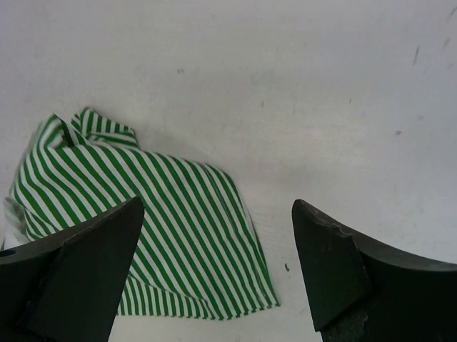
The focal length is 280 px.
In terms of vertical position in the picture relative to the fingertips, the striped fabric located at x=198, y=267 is further down.
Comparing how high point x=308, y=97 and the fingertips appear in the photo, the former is higher.
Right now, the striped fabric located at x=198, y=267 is 17.1 cm from the gripper tips.
